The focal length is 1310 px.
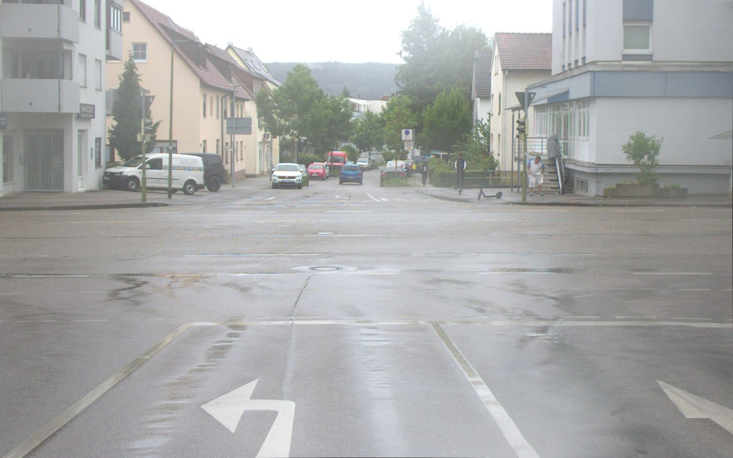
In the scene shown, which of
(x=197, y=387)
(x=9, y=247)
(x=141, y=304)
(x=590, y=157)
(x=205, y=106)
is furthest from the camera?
(x=205, y=106)

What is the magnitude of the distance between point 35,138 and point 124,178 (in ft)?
23.5

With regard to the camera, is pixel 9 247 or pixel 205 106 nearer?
pixel 9 247

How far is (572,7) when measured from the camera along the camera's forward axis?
6047cm

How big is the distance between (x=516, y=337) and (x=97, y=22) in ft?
144

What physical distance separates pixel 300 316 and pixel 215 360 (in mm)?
4605

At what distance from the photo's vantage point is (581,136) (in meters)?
58.2

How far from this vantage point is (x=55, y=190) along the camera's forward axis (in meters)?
50.5

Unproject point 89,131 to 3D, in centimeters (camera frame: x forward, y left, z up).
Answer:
(5314, 1116, 377)

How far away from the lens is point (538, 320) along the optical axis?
15.8m

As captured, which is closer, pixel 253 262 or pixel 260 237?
pixel 253 262

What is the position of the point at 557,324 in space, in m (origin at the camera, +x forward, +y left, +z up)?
(15.59, -2.30, -1.19)

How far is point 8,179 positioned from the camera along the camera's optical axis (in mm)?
47694

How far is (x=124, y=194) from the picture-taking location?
161ft

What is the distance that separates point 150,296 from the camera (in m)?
20.2

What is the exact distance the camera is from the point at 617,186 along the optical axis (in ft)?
154

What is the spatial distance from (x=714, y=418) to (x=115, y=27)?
2108 inches

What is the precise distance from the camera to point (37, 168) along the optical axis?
52445 mm

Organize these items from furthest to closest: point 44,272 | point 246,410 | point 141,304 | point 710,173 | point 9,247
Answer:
point 710,173
point 9,247
point 44,272
point 141,304
point 246,410

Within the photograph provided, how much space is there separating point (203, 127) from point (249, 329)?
210 ft

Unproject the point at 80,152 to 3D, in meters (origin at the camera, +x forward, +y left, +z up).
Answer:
(52.41, 11.36, 2.87)

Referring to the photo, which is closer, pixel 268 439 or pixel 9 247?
pixel 268 439

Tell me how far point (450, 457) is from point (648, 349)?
6111 mm
